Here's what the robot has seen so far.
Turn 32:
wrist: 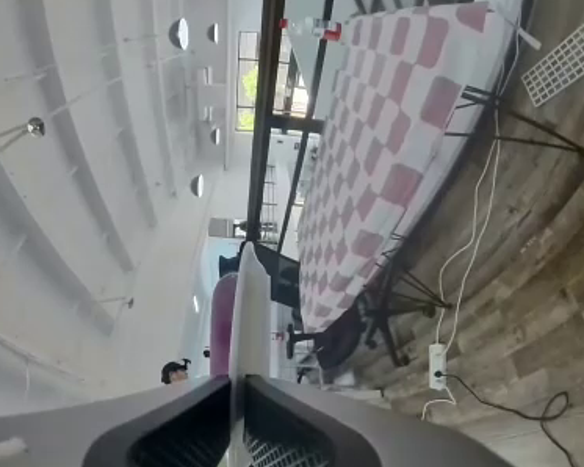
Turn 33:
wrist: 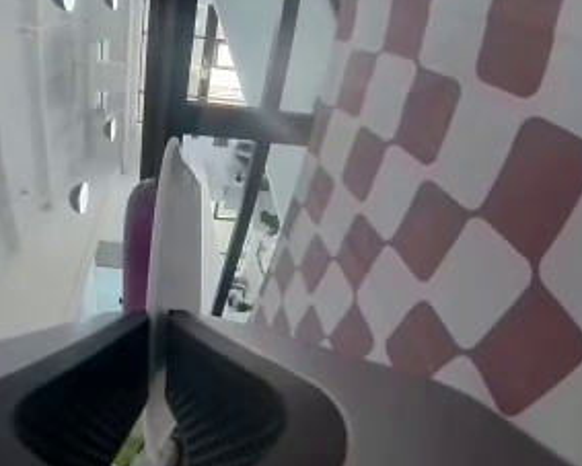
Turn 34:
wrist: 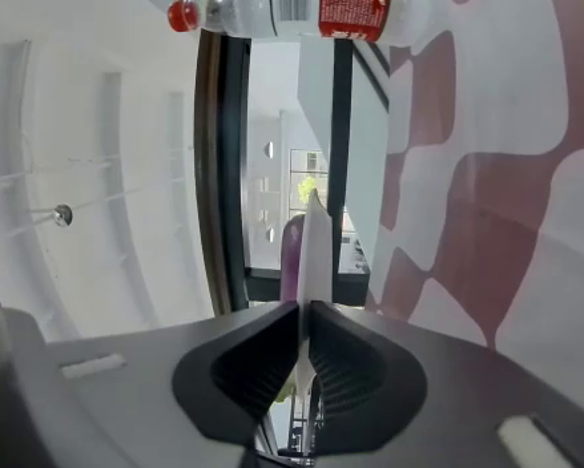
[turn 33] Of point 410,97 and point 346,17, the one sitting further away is point 346,17.
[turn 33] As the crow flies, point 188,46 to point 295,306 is 1.7 ft.
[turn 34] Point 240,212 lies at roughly 1.2 ft from the camera.
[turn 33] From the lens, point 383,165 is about 1.3 ft away.
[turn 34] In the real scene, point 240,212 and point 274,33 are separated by 0.9 ft, point to point.
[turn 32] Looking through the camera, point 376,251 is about 2.2 ft away.
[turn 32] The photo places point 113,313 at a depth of 11.8 ft.
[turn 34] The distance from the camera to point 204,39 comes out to 0.8 ft.
